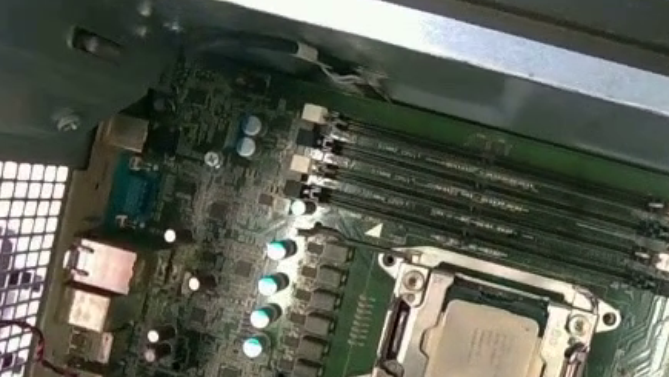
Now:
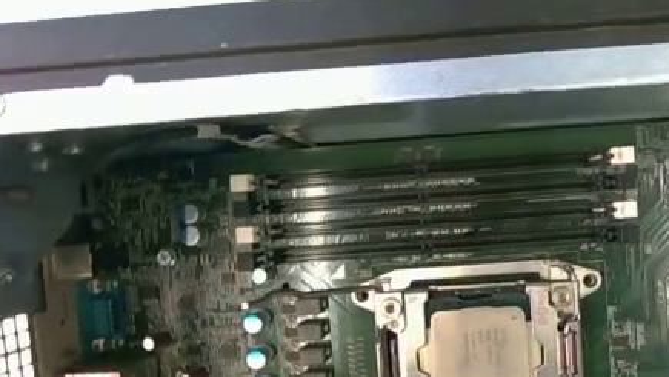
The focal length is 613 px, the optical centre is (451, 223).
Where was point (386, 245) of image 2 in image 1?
[429, 220]
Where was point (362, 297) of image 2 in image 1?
[388, 261]
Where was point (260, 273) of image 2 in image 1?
[300, 205]
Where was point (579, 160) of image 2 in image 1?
[639, 202]
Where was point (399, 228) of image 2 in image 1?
[446, 208]
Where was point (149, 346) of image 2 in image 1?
[170, 239]
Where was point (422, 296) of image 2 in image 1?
[447, 279]
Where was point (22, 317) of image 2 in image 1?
[63, 169]
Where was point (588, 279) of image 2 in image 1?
[608, 317]
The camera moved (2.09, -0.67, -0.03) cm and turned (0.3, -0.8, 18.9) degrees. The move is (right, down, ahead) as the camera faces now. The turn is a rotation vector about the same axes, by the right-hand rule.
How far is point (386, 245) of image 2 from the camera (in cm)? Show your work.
In image 1: (429, 220)
Lens distortion: small
Without the rotation = (429, 220) rotated by (-0.3, 0.8, -18.9) degrees = (438, 229)
Parallax in x = 438 - 386 = 52 px
Pixels from centre = 438 - 451 = -13 px
Depth = (focal length × move right - pixels from centre × move ahead) / parallax = (613 × 2.09 - (-13) × (-0.03)) / 52 = (1281.17 - 0.39) / 52 = 1280.78 / 52 = 24.6 cm
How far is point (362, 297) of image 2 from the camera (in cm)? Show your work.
In image 1: (388, 261)
Lens distortion: small
Without the rotation = (388, 261) rotated by (-0.3, 0.8, -18.9) degrees = (413, 281)
Parallax in x = 413 - 362 = 51 px
Pixels from centre = 413 - 451 = -38 px
Depth = (focal length × move right - pixels from centre × move ahead) / parallax = (613 × 2.09 - (-38) × (-0.03)) / 51 = (1281.17 - 1.14) / 51 = 1280.03 / 51 = 25.1 cm
